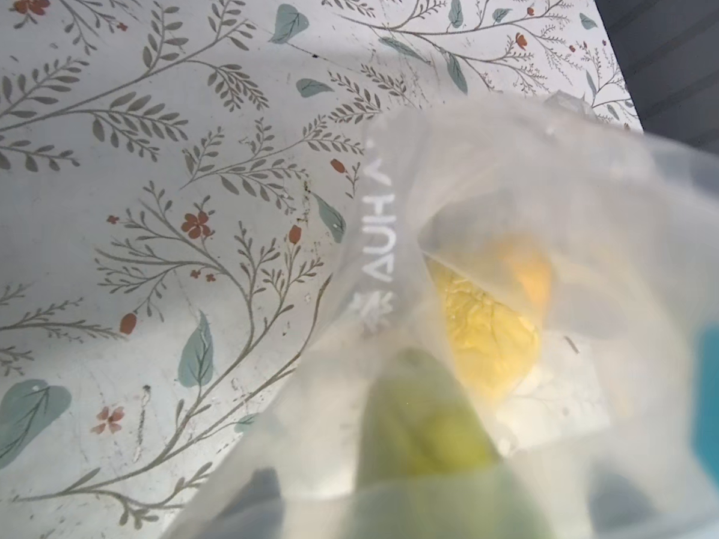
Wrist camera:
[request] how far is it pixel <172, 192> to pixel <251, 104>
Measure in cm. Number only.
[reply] 6.4
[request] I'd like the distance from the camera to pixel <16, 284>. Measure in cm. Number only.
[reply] 19.2
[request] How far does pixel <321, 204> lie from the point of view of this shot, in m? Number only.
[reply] 0.248
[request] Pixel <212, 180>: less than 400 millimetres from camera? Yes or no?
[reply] Yes.
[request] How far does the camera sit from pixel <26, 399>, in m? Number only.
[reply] 0.187
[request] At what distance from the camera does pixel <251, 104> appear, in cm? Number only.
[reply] 24.2
